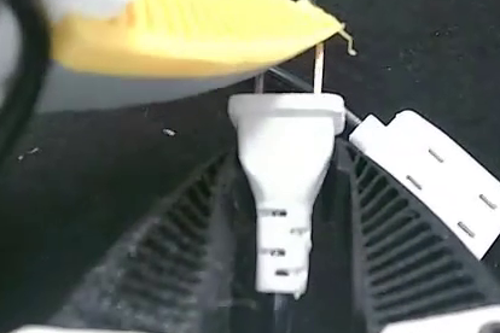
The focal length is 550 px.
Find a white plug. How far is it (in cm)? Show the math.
Pixel: (286, 130)
Endpoints: (286, 94), (286, 292)
Apparent size = 292 - 94 = 198 px
True size ≈ 4.2 cm
Distance from the camera = focal length * true size / apparent size = 550 * 4.2 / 198 = 11.7 cm
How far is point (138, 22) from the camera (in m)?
0.08
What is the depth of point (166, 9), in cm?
8.3
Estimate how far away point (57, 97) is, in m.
0.08
